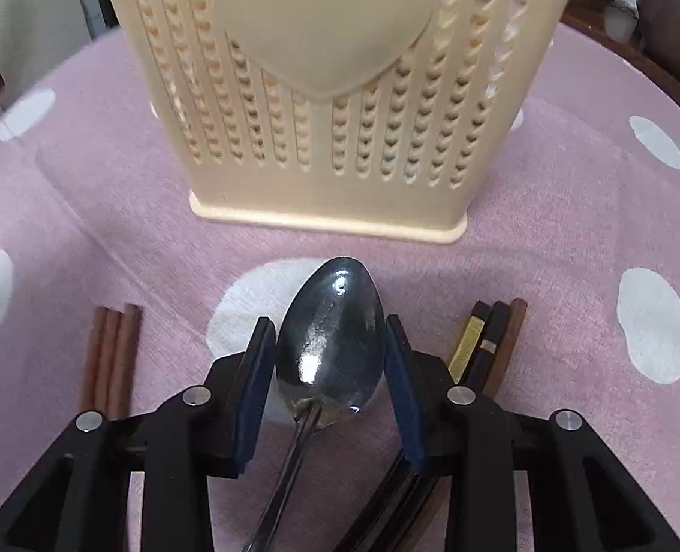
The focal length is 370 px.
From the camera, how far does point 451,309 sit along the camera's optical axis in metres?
0.15

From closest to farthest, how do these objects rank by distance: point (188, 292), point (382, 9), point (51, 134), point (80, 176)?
point (382, 9), point (188, 292), point (80, 176), point (51, 134)

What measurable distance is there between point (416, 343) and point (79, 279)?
6.18 inches

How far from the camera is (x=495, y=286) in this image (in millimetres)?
153

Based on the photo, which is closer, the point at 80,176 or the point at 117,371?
the point at 117,371

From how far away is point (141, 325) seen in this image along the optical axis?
5.46 inches

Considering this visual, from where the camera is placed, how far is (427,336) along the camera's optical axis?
0.14m

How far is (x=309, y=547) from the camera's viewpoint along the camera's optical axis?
4.01 inches

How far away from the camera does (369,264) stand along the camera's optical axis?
6.18 inches

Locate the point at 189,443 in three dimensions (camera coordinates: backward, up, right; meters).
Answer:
(-0.065, -0.035, -0.030)

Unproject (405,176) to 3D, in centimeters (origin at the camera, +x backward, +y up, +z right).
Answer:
(-13.3, 3.7, 2.5)

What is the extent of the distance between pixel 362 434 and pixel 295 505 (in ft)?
0.12

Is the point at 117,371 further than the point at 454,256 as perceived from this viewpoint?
No

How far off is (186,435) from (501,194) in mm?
178

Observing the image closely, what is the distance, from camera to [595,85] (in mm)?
255

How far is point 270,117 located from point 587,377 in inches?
6.56

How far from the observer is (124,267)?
15.2 centimetres

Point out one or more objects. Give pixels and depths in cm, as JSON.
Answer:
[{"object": "metal spoon", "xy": [330, 344], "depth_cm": 11.1}, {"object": "holder", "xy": [327, 45], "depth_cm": 8.5}]
